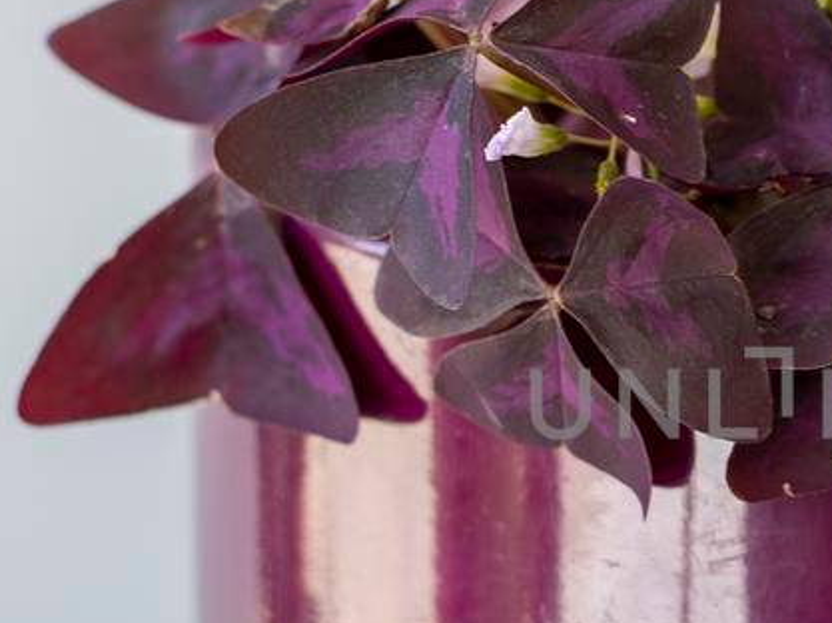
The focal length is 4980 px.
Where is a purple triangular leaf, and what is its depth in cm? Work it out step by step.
Location: (196, 328)
Edge pixels: (48, 338), (320, 322)
Apparent size = √((320 - 48)² + (338 - 322)²) = 272 px
Physical size ≈ 3.2 cm
Distance from the camera = focal length · physical size / apparent size = 4980 · 3.2 / 272 = 58.6 cm
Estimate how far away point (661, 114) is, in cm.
55.1
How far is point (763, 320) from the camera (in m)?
0.550
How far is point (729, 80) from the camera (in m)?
0.568
